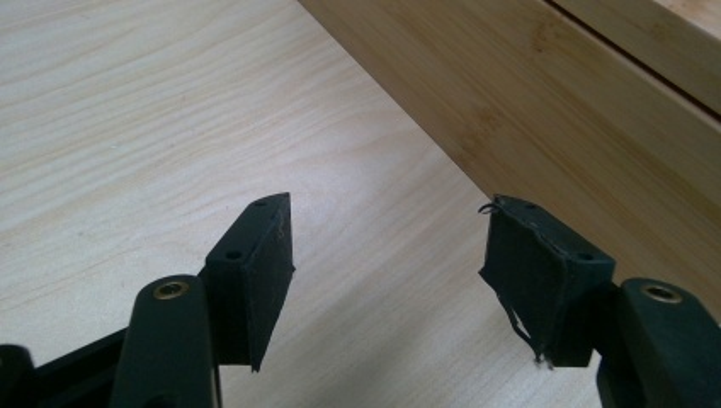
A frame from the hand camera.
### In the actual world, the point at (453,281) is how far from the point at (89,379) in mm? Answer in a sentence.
Measured in 3D, the distance from the point at (453,281) to the point at (89,379) is 109 mm.

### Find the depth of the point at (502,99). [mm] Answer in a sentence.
From the lens, the point at (502,99) is about 123 mm away.

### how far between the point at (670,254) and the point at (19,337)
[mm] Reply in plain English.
Straight-line distance, the point at (670,254) to the point at (19,337): 195 mm.

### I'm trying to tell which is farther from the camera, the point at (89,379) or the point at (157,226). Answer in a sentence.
Given the point at (89,379) and the point at (157,226), the farther one from the lens is the point at (157,226).

